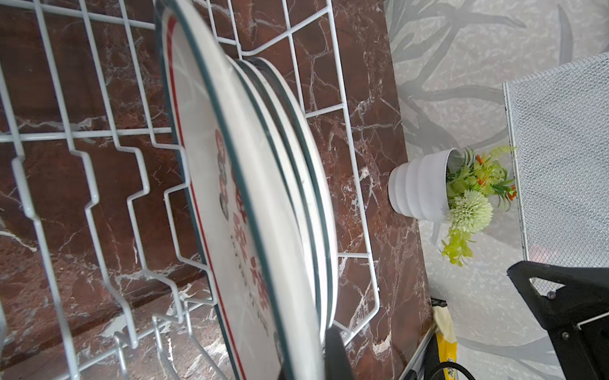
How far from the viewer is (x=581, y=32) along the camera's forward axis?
43.1 centimetres

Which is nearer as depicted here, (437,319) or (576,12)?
(576,12)

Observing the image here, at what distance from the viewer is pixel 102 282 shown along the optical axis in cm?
22.5

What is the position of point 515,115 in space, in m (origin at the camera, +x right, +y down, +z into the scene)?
(0.346, -0.114, 0.431)

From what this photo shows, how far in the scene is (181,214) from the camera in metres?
0.268

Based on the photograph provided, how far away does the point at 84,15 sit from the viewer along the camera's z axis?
0.223 meters

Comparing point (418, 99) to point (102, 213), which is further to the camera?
point (418, 99)

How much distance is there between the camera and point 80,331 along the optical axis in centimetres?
21.5

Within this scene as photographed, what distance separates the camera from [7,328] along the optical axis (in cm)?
19.1

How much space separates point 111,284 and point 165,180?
0.088 metres

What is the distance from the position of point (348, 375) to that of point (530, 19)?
0.650 m

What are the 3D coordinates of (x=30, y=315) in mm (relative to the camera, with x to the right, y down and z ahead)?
(-186, 79, 198)

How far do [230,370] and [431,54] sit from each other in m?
0.653

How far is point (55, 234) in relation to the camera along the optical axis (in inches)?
8.20

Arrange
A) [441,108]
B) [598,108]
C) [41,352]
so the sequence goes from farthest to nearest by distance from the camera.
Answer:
[441,108] > [598,108] > [41,352]

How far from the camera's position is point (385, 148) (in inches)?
21.23

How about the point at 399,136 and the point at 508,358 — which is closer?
the point at 399,136

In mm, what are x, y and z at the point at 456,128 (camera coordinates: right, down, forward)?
(339, -127, 592)

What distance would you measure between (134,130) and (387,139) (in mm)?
437

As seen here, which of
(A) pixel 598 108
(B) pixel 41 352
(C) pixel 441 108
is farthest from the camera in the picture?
(C) pixel 441 108

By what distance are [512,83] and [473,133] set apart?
6.36 inches

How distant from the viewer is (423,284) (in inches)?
24.59

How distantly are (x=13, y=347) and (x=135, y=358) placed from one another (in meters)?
0.076
